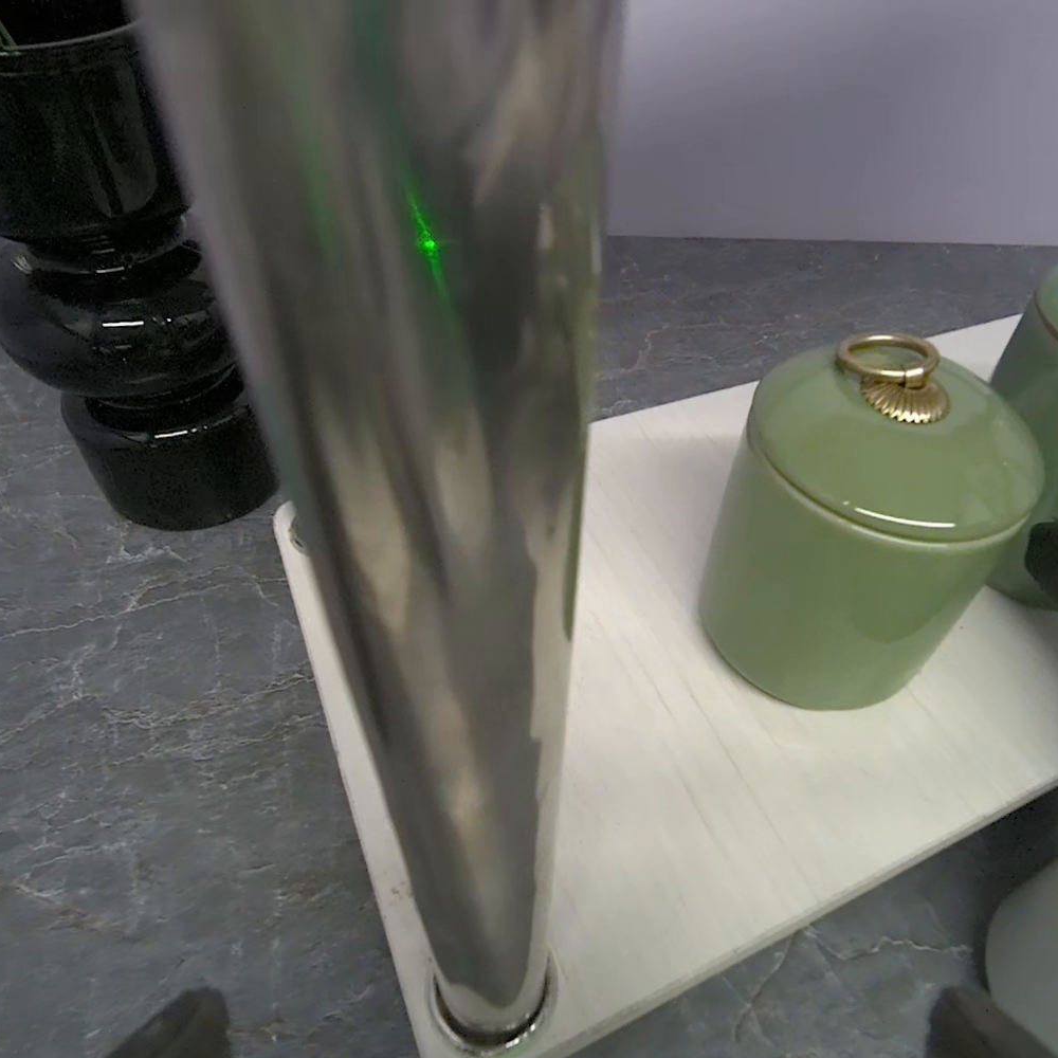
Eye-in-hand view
Q1. teleop here, will the glossy olive green canister located at (880, 495) fit between the pads at 4 centimetres open? Yes or no?
A1. No.

Q2. Give an estimate of the distance between the glossy olive green canister located at (880, 495) and the black pot located at (34, 125). A rough figure will do. Spell it out.
A2. Twenty-seven centimetres.

Q3. whats closer to the camera the black pot located at (34, 125) or the glossy olive green canister located at (880, 495)
A3. The glossy olive green canister.

